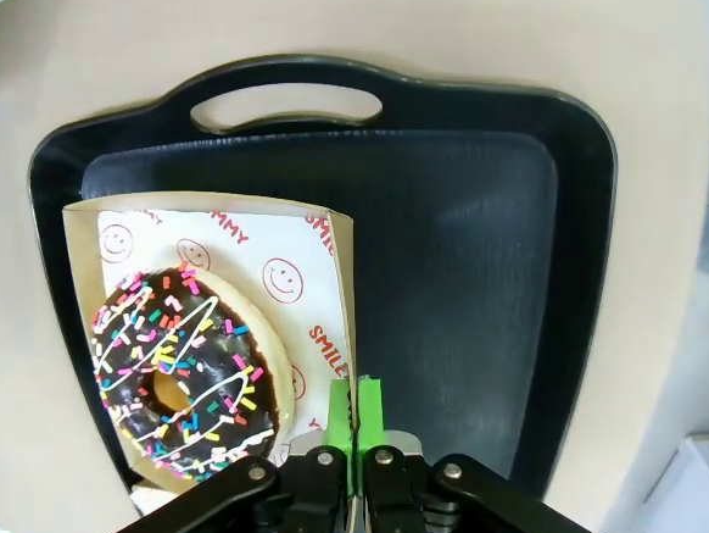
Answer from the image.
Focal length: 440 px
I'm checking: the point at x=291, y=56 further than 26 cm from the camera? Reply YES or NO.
NO
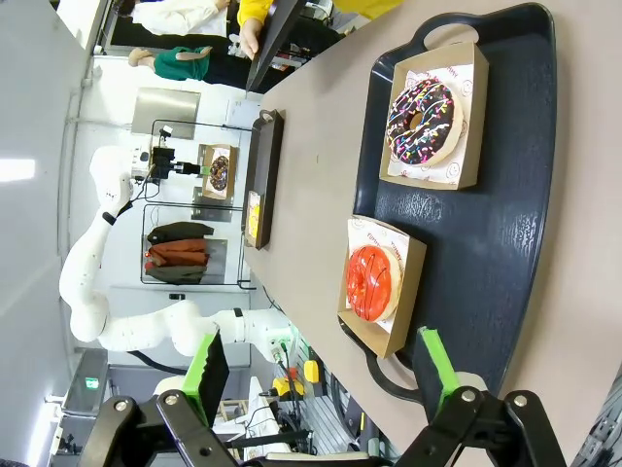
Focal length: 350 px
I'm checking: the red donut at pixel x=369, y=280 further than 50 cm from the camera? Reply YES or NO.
NO
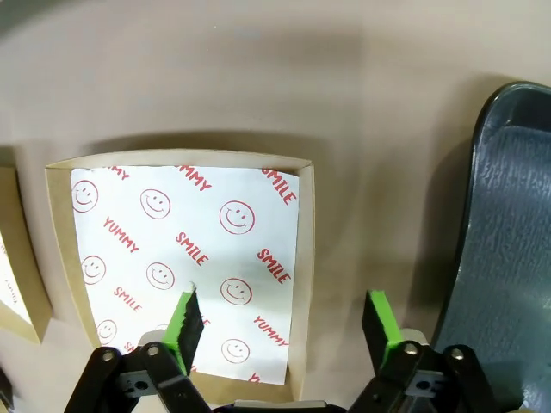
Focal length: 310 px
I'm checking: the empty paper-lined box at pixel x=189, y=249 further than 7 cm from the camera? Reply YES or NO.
YES
